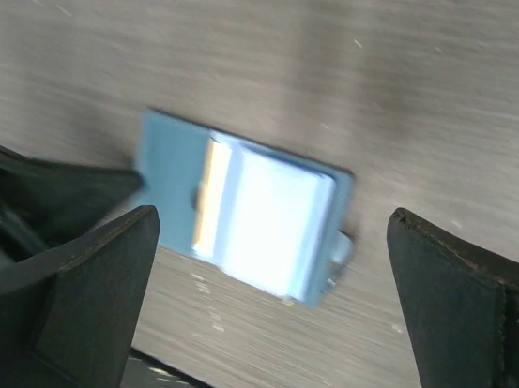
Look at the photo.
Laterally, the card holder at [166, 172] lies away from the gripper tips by 80 mm left.
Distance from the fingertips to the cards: 129 mm.
